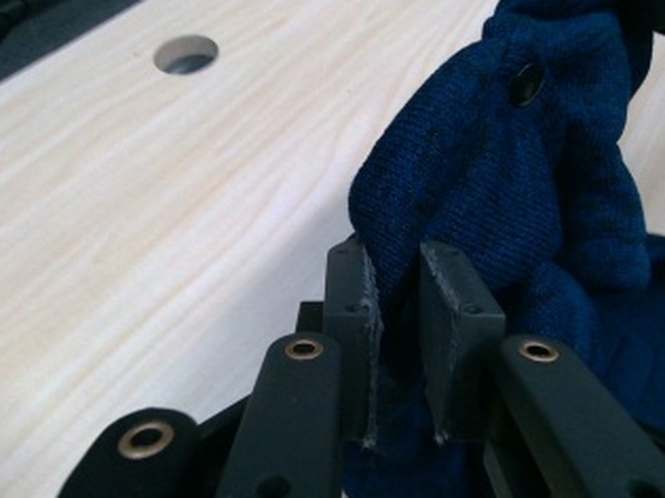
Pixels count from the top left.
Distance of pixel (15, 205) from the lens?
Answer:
roughly 28.8 cm
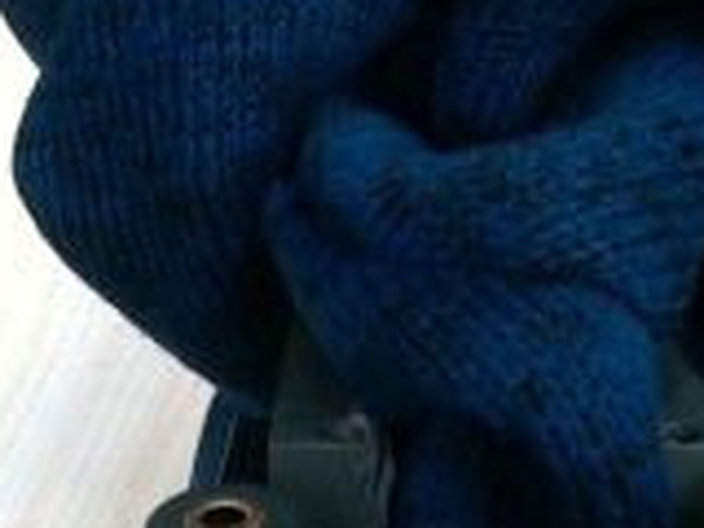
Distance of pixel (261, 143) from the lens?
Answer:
roughly 9.0 cm
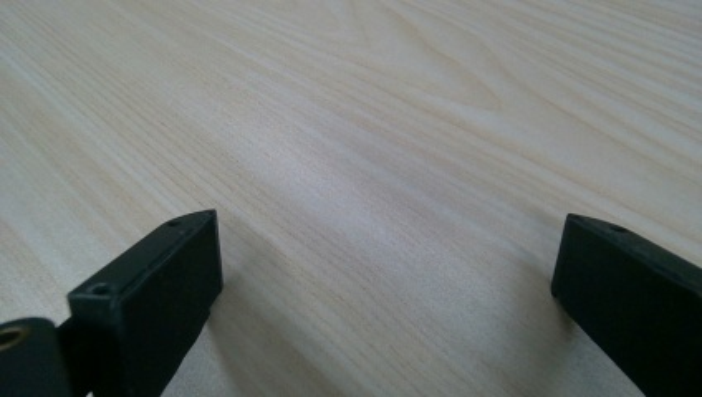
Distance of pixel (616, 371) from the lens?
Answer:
roughly 9.1 cm
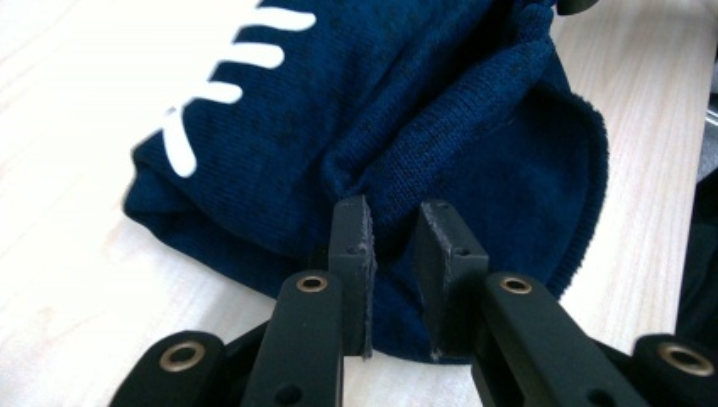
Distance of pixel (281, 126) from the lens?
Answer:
roughly 12.6 cm
